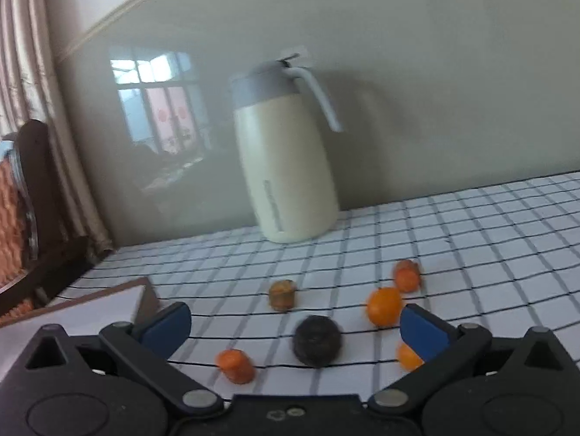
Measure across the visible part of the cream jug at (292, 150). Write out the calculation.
Actual span ~ 26.8 cm
Opposite edges: (271, 60), (313, 238)
Span in pixels = sqrt((313 - 271)**2 + (238 - 60)**2) = 183 px
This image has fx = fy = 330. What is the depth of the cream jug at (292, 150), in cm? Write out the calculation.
Depth = focal length * actual span / span in pixels = 330 * 26.8 / 183 = 48.3 cm
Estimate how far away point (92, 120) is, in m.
0.65
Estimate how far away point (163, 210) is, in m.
0.69
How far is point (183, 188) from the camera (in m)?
0.66
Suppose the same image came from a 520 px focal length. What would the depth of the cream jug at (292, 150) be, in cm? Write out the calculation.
Depth = focal length * actual span / span in pixels = 520 * 26.8 / 183 = 76.2 cm
